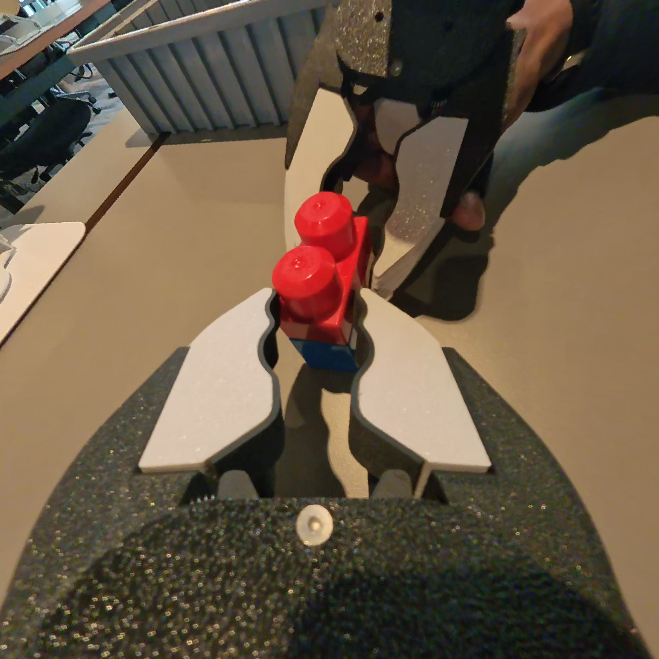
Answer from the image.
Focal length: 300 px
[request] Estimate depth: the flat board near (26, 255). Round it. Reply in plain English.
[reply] The flat board near (26, 255) appears at a camera distance of 12 inches.
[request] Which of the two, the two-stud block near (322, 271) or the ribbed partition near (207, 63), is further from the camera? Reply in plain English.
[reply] In terms of distance to the camera, between the two-stud block near (322, 271) and the ribbed partition near (207, 63) the larger belongs to the ribbed partition.
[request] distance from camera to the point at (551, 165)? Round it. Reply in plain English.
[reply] By my estimate, the point at (551, 165) is 8 inches from the camera.
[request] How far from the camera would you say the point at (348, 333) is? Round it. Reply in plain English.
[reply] The range from the camera to the point at (348, 333) is 5 inches.
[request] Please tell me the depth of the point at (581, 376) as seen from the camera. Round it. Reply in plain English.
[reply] The point at (581, 376) appears at a camera distance of 6 inches.
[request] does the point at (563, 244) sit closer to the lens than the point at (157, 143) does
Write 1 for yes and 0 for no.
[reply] 1
